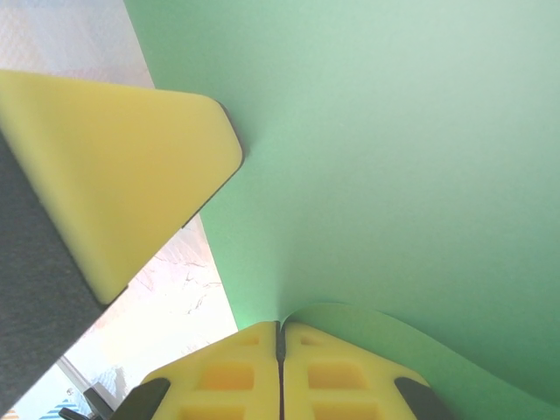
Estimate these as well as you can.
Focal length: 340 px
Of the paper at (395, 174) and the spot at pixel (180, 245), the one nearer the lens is the paper at (395, 174).
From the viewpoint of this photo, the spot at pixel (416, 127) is 5 cm away.
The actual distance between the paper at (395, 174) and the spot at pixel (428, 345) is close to 3 cm.
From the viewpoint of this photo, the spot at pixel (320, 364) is 7 cm away.
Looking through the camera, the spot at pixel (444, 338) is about 6 cm away.
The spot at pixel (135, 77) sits 9 cm from the camera.
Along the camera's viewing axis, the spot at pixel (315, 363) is 7 cm out.
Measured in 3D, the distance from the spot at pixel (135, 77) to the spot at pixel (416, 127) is 8 cm.
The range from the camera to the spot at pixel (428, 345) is 6 cm.
